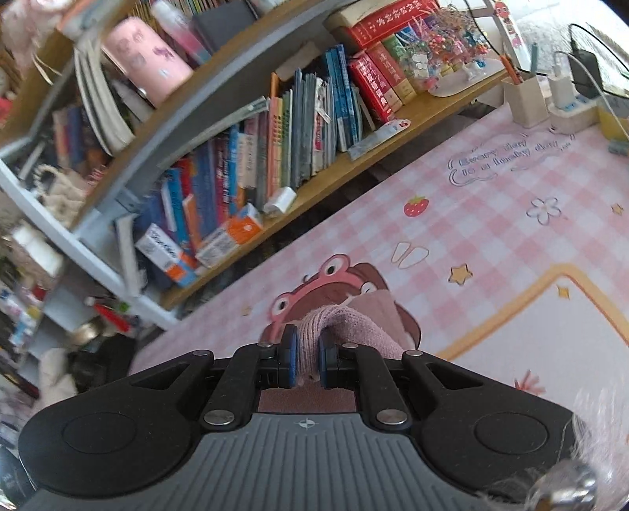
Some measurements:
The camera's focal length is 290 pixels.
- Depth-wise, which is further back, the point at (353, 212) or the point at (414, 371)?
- the point at (353, 212)
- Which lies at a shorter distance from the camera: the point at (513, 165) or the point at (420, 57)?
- the point at (513, 165)
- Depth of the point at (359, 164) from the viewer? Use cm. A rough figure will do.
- 47 cm
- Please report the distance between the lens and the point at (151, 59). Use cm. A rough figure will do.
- 32 cm
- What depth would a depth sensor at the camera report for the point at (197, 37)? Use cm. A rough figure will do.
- 34 cm
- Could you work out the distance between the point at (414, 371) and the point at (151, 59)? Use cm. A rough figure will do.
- 48 cm
